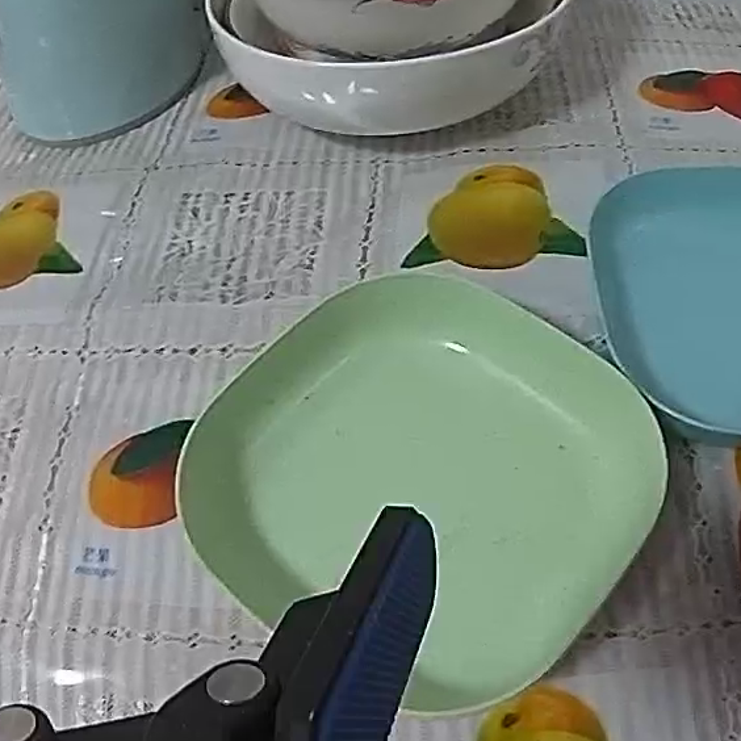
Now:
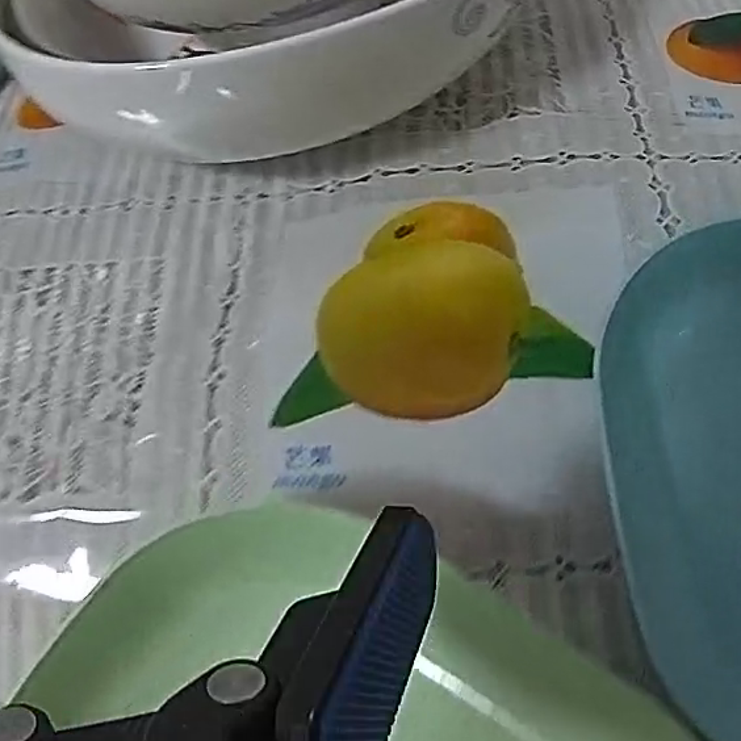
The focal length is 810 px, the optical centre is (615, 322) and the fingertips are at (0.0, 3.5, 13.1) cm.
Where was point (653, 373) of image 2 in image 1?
[618, 248]
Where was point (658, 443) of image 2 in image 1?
[622, 285]
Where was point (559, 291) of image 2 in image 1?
[568, 211]
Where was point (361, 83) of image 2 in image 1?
[456, 92]
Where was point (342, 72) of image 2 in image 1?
[446, 84]
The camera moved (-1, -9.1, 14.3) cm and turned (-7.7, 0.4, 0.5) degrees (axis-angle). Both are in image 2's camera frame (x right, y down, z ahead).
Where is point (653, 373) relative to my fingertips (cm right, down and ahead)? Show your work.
In image 1: (618, 248)
Lens distortion: small
Without the rotation = (618, 248) rotated by (7.7, -0.4, -0.5) degrees = (611, 136)
Shift in y = 136 − 373 = -237 px
Pixels from centre = 136 − 322 = -186 px
Depth = (focal length × move down − pixels from centre × move ahead) ÷ shift = (810 × (-9.1) − (-186) × 14.3) ÷ (-237) = (-7371 − (-2659.8)) ÷ (-237) = -4711.2 ÷ (-237) = 19.9 cm
Right of the camera = (x − centre x) × depth ÷ focal length = (653 − 615) × 19.9 ÷ 810 = 0.9 cm
Down from the camera = (y − centre y) × depth ÷ focal length = (373 − 322) × 19.9 ÷ 810 = 1.3 cm
Offset = (right, down, depth) − fingertips = (0.9, 1.3, 19.9) − (0.0, 3.5, 13.1) = (0.9, -2.2, 6.8) cm
Between the fingers? no
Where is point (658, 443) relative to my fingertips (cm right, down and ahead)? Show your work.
In image 1: (622, 285)
Lens distortion: small
Without the rotation = (622, 285) rotated by (7.7, -0.4, -0.5) degrees = (616, 175)
Shift in y = 175 − 443 = -268 px
Pixels from centre = 175 − 322 = -147 px
Depth = (focal length × move down − pixels from centre × move ahead) ÷ shift = (810 × (-9.1) − (-147) × 14.3) ÷ (-268) = (-7371 − (-2102.1)) ÷ (-268) = -5268.9 ÷ (-268) = 19.7 cm
Right of the camera = (x − centre x) × depth ÷ focal length = (658 − 615) × 19.7 ÷ 810 = 1.0 cm
Down from the camera = (y − centre y) × depth ÷ focal length = (443 − 322) × 19.7 ÷ 810 = 2.9 cm
Offset = (right, down, depth) − fingertips = (1.0, 2.9, 19.7) − (0.0, 3.5, 13.1) = (1.0, -0.6, 6.6) cm
Between the fingers? no
